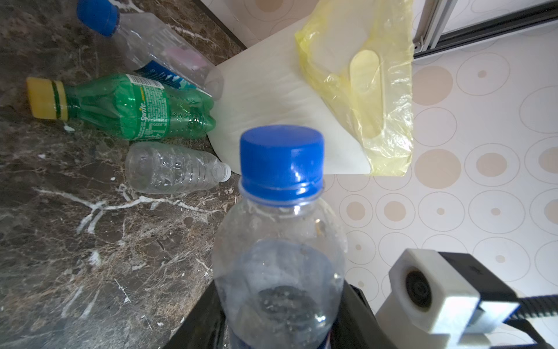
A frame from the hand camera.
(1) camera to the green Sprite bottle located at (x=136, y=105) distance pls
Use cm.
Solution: 19.1
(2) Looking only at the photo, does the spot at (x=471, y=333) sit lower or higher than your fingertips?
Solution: lower
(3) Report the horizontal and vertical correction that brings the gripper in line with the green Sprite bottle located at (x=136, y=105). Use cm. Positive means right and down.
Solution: [-13.5, -5.8]
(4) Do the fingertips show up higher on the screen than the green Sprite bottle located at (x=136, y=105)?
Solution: no
